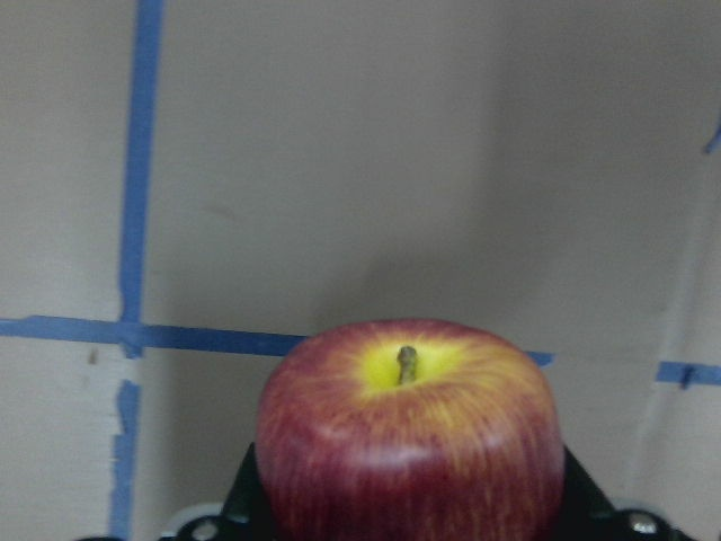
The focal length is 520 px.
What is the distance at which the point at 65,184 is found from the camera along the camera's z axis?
0.688 feet

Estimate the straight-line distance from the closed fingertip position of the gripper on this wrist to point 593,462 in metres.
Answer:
0.14

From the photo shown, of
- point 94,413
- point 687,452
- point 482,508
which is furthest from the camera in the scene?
point 687,452

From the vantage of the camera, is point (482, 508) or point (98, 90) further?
point (98, 90)

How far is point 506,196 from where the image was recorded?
0.22m

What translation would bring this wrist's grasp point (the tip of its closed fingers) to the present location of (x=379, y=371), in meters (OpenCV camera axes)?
(-0.008, -0.032, -0.025)

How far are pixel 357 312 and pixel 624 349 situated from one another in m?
0.12

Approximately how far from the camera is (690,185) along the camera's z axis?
0.23 m

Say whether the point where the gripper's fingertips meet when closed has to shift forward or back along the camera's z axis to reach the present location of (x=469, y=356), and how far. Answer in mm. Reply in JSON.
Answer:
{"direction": "back", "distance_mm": 23}

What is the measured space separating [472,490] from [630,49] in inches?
7.68

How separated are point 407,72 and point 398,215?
0.06 metres

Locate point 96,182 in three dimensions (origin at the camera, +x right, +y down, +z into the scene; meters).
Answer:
(-0.108, -0.037, 0.211)

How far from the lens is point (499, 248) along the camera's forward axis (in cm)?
22.7

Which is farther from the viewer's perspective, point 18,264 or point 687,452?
point 687,452

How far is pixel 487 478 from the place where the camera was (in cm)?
11.0

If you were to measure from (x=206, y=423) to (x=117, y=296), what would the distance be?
67mm

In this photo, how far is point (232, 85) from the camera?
0.21m

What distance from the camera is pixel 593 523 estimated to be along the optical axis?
0.376 ft

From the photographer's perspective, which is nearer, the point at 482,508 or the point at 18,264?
the point at 482,508

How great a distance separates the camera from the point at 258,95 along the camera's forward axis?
0.21 m

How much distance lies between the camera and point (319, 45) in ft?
0.68

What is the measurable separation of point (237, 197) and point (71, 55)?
82 millimetres

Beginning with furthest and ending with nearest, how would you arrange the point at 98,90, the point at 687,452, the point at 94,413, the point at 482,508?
the point at 687,452
the point at 94,413
the point at 98,90
the point at 482,508

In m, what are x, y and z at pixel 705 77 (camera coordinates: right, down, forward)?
(0.144, -0.082, 0.219)

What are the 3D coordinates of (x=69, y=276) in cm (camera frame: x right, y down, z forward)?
(-12.2, 0.2, 21.7)

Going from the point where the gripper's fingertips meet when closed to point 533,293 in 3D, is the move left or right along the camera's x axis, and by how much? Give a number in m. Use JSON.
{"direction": "right", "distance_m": 0.063}

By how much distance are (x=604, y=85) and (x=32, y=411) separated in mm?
281
